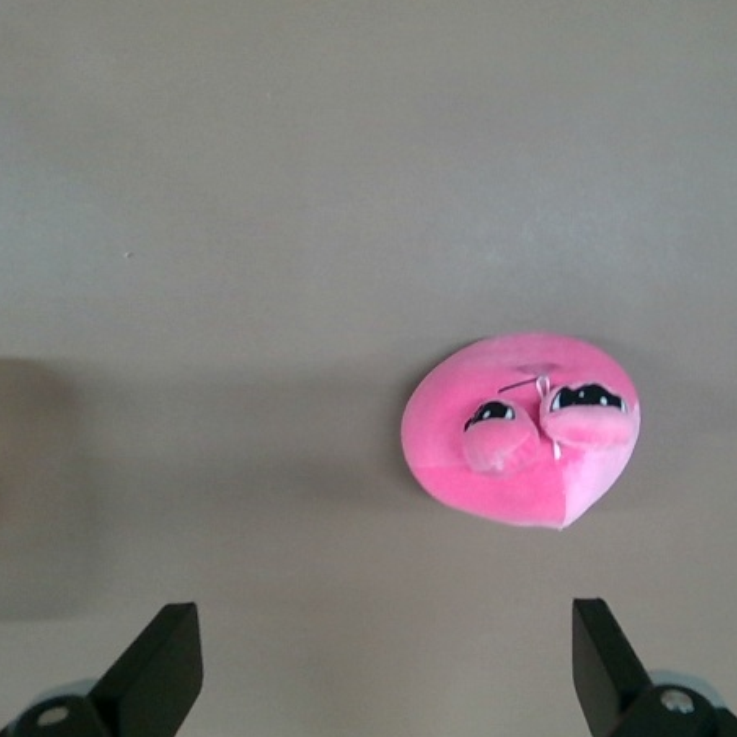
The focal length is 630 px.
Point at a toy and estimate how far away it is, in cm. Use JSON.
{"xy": [520, 429], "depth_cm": 38.7}
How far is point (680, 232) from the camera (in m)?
0.55
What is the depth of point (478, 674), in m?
0.62
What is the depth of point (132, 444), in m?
0.59
